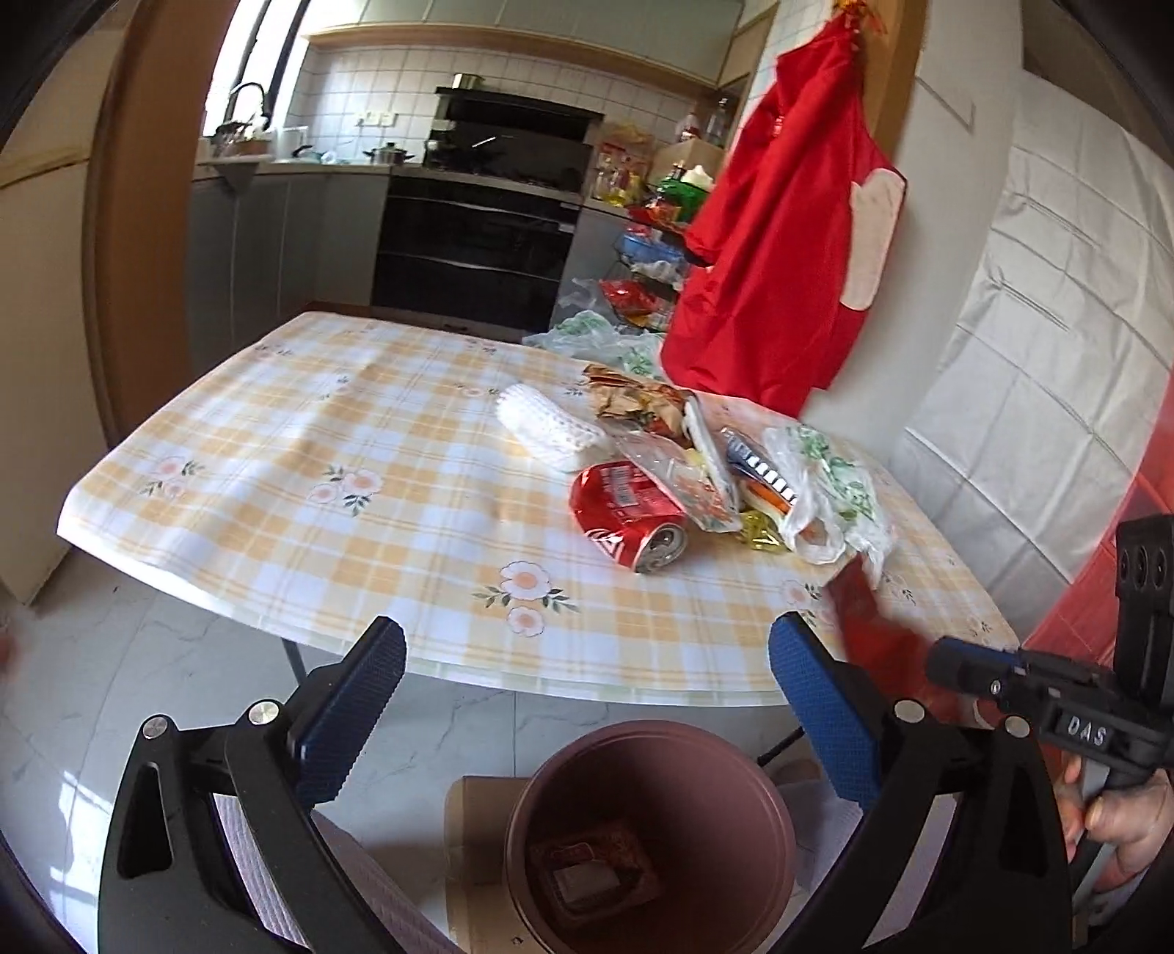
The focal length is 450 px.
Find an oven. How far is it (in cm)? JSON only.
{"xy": [476, 242], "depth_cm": 180.6}
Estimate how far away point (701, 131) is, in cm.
149.8
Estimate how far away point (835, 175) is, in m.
0.550
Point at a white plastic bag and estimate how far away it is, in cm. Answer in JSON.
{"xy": [830, 488], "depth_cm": 44.5}
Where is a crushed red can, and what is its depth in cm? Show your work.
Position in the image: (632, 517)
Opposite edges: (581, 471), (673, 562)
Apparent span = sqrt((673 - 581)^2 + (562 - 471)^2) = 129 px
Real span: about 11.1 cm
Distance from the camera = focal length * real span / apparent span = 450 * 11.1 / 129 = 38.7 cm
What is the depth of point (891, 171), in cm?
49.6
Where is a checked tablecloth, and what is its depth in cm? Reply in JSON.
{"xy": [307, 470], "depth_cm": 35.6}
